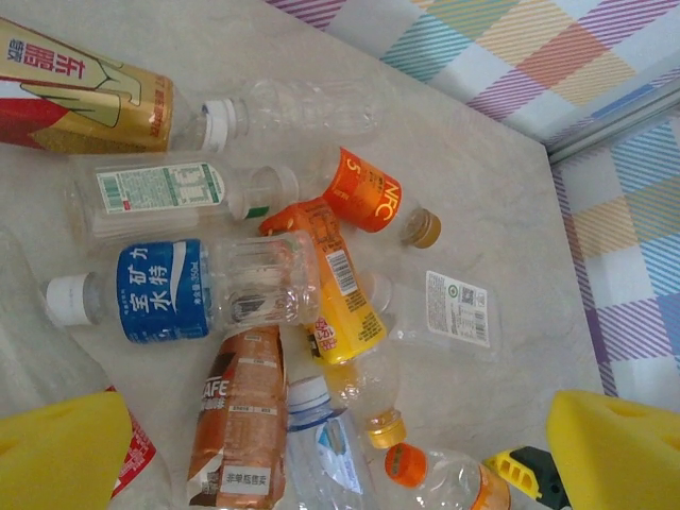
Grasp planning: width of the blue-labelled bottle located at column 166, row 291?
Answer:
roughly 5.9 centimeters
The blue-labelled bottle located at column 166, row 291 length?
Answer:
roughly 15.8 centimeters
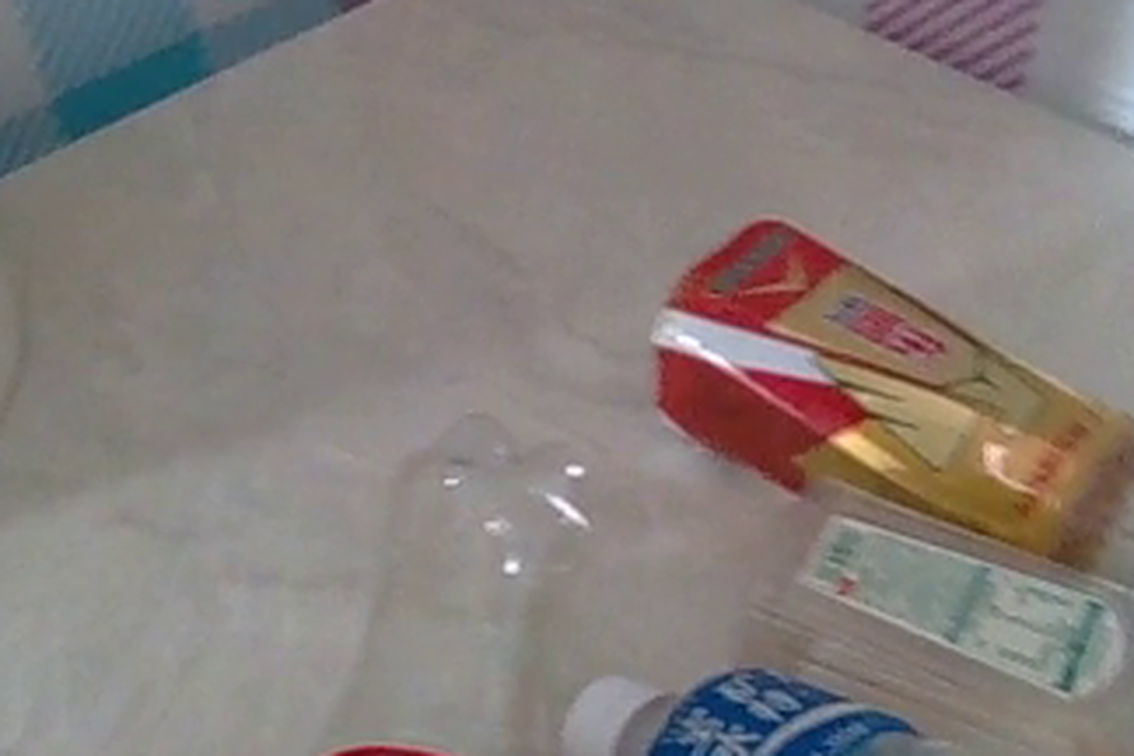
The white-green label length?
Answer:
roughly 7.7 centimeters
